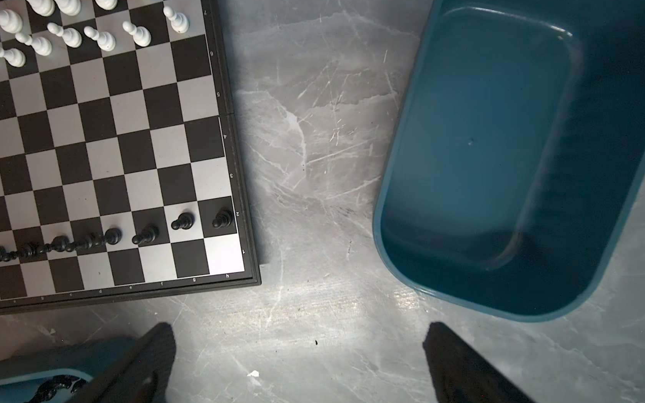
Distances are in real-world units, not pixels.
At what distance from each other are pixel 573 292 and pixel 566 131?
13.0cm

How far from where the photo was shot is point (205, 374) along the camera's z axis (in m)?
0.293

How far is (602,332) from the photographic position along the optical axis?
11.07 inches

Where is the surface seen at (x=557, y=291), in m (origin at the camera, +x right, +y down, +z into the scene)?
(0.178, 0.064, 0.220)

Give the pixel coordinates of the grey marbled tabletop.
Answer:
(318, 164)

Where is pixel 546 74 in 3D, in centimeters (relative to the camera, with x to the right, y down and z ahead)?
(19.9, -10.7, 24.7)

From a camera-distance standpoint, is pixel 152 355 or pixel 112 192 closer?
pixel 152 355

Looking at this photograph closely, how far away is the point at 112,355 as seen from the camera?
0.253 metres

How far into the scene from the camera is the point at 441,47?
24.4 centimetres

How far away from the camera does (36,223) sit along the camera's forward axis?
0.250 meters

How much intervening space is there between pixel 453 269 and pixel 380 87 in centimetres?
17.6

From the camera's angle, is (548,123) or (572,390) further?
(572,390)

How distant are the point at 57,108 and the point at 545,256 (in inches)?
18.71

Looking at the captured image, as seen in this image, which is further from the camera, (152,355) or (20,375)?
(20,375)

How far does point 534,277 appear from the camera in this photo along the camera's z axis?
0.240 metres

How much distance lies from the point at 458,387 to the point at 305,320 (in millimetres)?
218

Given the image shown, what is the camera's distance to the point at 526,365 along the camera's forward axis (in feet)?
0.940

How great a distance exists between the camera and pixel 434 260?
26.5 centimetres
